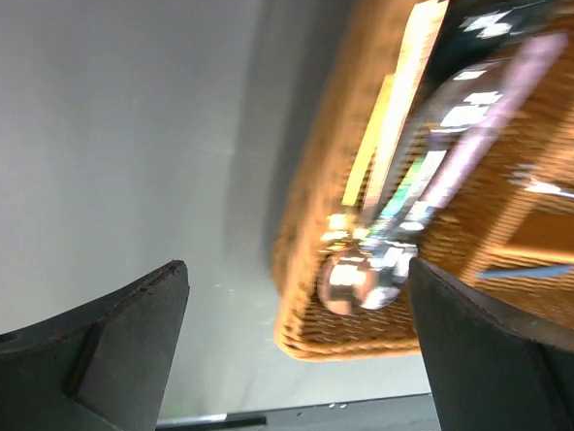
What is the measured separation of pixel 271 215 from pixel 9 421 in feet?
0.669

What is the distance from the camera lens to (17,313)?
0.854ft

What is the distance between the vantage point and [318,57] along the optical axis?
205mm

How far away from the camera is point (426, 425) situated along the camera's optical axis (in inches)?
21.65

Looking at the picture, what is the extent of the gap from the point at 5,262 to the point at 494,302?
10.52 inches

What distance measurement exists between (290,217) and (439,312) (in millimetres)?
145

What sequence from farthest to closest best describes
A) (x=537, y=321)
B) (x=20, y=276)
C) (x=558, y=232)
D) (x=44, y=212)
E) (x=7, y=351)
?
1. (x=558, y=232)
2. (x=20, y=276)
3. (x=44, y=212)
4. (x=537, y=321)
5. (x=7, y=351)

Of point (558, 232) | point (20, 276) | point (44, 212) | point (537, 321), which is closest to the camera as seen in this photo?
point (537, 321)

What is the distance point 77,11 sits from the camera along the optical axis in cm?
16.9

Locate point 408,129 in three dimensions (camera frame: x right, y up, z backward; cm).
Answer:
(7.4, 5.2, -22.8)

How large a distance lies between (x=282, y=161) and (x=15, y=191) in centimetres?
15.1

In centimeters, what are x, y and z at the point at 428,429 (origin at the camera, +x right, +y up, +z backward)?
(21.3, -32.4, -56.0)

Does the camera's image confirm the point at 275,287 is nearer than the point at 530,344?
No

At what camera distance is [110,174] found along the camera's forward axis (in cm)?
21.7

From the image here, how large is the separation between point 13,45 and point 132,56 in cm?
5.0

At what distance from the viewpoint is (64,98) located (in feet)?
0.619

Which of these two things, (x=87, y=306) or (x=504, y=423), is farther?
(x=87, y=306)

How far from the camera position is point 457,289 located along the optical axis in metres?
0.107

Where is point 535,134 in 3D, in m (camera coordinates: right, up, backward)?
(0.142, 0.046, -0.212)

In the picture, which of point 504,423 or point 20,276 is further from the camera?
point 20,276

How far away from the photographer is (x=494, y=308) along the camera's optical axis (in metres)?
0.092

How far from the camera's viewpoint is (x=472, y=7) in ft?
0.582

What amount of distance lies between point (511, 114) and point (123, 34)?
0.719 ft
